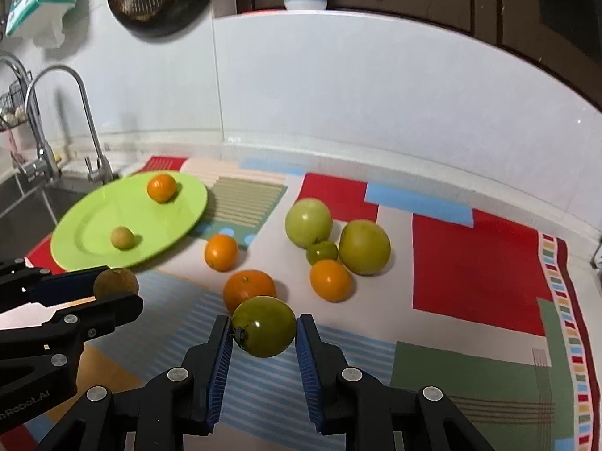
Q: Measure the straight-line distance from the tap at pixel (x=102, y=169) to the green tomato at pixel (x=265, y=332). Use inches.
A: 18.9
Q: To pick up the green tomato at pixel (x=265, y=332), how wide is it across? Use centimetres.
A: 2.7
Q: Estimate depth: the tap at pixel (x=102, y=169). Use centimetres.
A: 43.5
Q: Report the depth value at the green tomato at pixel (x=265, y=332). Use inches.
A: 4.2
